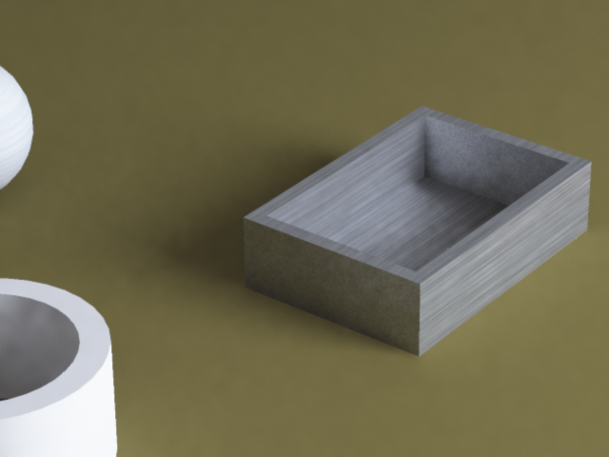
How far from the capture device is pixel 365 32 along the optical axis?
1.201 meters

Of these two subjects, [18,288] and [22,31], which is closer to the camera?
[18,288]

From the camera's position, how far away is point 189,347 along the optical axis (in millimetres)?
941

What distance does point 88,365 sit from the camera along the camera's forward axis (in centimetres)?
84.1

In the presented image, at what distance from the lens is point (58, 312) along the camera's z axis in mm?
875

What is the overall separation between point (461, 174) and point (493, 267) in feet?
0.306

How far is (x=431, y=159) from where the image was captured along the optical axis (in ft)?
3.452

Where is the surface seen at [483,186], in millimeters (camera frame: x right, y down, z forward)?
(80, -19, 1039)

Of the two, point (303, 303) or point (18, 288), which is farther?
point (303, 303)

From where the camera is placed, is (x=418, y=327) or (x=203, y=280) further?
(x=203, y=280)

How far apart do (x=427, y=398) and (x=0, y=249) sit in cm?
21.5

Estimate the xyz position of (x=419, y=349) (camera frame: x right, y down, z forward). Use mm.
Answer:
(46, 49, 931)

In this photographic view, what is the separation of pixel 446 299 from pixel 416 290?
23 mm

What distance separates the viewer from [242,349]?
0.938m

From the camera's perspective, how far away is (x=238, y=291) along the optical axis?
978 mm

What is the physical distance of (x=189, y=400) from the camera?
0.907 metres

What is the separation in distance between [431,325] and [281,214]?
8.5 cm
